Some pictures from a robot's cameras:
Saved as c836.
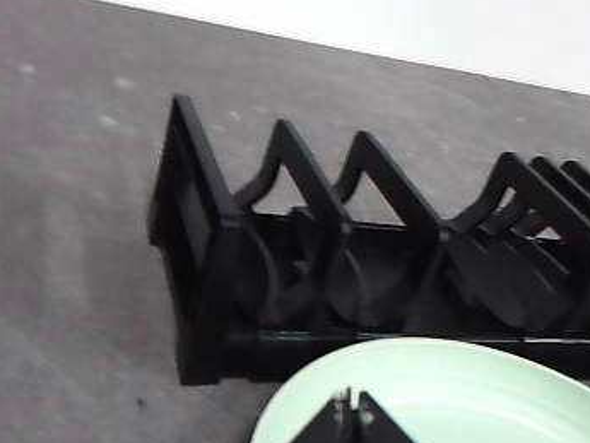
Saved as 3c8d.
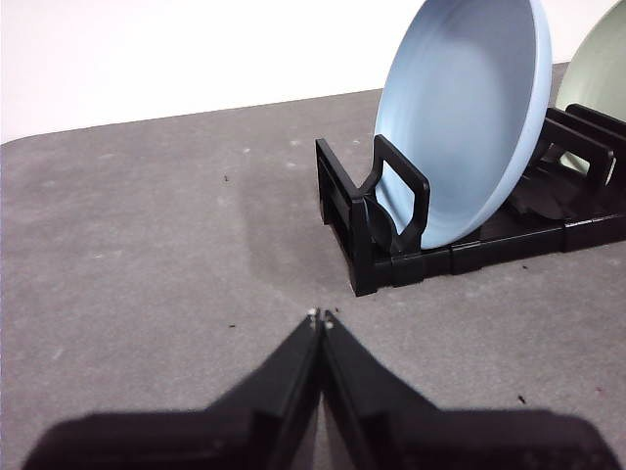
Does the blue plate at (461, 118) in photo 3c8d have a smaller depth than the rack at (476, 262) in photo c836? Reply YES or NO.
YES
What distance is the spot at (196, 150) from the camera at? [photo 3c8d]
approximately 59.3 cm
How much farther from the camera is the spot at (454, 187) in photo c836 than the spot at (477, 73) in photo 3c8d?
25.5 cm
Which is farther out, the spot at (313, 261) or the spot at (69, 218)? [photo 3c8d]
the spot at (69, 218)
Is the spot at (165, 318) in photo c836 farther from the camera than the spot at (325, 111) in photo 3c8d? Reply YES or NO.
NO
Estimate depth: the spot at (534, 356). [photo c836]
approximately 38.4 cm
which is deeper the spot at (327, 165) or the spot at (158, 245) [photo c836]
the spot at (327, 165)
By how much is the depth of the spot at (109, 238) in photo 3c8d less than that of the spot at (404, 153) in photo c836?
19.9 cm
